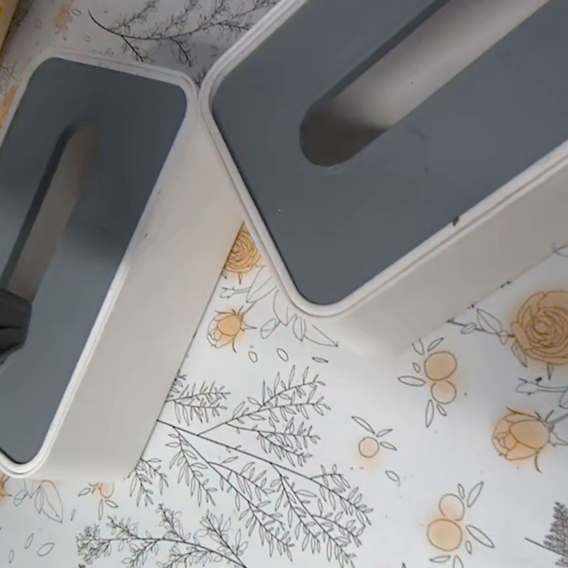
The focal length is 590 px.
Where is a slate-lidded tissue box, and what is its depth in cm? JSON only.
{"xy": [104, 146], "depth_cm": 27.3}
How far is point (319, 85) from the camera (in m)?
0.224
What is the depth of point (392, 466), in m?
0.240
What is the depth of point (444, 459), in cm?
23.1
